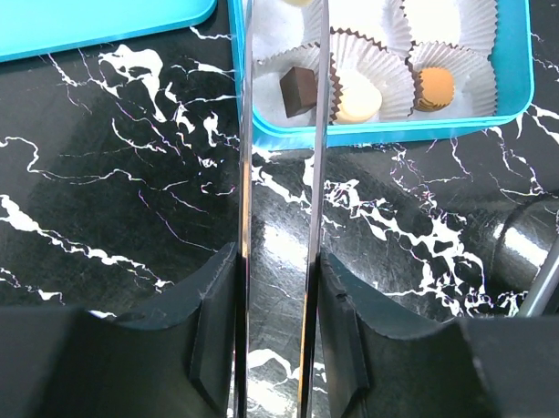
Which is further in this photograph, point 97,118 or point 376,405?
point 97,118

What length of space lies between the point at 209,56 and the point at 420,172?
7.00 inches

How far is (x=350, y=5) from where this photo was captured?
23.7 centimetres

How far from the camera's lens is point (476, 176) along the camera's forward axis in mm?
280

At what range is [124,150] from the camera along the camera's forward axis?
238mm

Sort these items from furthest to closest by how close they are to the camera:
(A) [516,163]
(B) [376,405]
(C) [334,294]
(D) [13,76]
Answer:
(A) [516,163] → (D) [13,76] → (C) [334,294] → (B) [376,405]

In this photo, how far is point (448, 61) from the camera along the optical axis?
0.252 m

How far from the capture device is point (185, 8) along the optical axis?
24.0cm

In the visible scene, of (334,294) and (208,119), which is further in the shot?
(208,119)

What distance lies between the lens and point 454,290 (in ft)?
0.912

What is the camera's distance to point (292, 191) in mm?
256

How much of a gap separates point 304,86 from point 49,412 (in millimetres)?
223

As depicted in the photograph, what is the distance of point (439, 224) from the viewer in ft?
0.903

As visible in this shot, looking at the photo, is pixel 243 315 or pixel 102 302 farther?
pixel 102 302

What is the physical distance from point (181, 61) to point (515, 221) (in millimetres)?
287

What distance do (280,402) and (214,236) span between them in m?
0.130

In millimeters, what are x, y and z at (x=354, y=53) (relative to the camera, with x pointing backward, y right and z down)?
(-236, 50, -104)

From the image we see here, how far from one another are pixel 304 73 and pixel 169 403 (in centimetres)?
21.0

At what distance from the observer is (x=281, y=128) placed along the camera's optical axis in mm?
200

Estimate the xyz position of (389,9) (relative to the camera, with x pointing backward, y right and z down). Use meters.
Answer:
(-0.241, 0.075, -0.137)

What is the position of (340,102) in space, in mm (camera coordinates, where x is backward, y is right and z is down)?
(-241, 41, -72)

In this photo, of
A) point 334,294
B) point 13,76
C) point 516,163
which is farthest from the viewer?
point 516,163

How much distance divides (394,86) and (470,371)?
240mm
